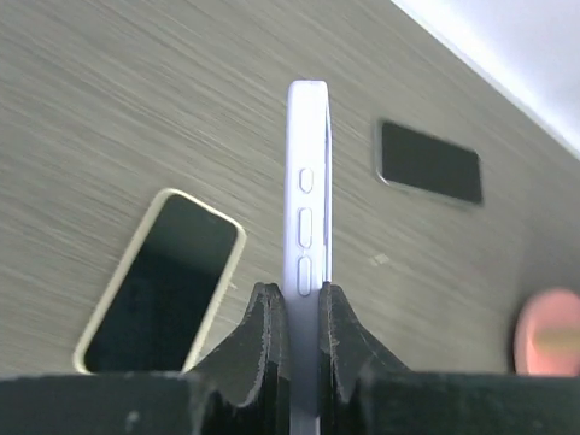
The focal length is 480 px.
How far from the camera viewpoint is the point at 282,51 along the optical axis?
474mm

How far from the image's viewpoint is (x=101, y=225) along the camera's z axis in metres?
0.348

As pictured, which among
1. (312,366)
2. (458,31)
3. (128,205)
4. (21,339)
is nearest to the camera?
(312,366)

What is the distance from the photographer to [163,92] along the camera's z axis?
401 millimetres

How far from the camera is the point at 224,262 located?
374 millimetres

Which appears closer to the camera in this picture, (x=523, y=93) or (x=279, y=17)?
(x=279, y=17)

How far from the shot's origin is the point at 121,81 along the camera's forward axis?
0.386m

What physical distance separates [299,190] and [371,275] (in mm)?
334

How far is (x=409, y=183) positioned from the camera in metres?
0.505

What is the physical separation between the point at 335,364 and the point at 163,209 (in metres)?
0.302

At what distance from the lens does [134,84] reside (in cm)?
39.0

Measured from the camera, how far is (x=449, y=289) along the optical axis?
502 millimetres

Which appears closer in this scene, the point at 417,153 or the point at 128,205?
the point at 128,205

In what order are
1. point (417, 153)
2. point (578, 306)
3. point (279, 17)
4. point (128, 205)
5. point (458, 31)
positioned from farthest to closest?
point (458, 31)
point (578, 306)
point (417, 153)
point (279, 17)
point (128, 205)

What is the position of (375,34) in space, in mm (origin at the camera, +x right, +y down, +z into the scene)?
(99, -211, 549)

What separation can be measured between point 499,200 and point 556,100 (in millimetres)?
215

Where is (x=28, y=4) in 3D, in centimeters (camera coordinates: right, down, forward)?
(-19.5, -15.9, 36.7)

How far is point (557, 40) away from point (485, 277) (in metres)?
0.325

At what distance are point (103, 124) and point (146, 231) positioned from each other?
0.091 metres

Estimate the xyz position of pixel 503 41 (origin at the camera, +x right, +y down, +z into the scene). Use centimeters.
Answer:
(28.3, -23.3, 62.0)

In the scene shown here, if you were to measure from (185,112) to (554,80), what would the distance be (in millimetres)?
528

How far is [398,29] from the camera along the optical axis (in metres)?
0.572

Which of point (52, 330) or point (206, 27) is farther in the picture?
point (206, 27)
